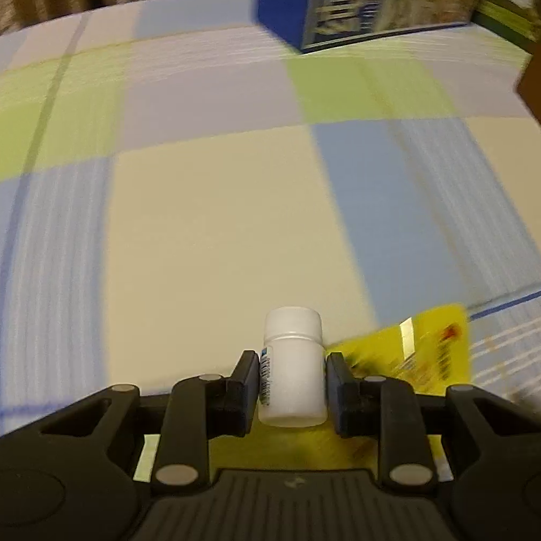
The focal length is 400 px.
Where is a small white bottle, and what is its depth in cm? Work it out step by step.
Pixel: (294, 355)
Edges: (293, 306), (293, 427)
Span in the image = 427 − 306 = 121 px
Actual span ≈ 4.8 cm
Depth = focal length × actual span / span in the image = 400 × 4.8 / 121 = 15.9 cm
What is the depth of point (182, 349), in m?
0.199
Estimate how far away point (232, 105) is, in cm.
29.6
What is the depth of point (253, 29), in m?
0.363
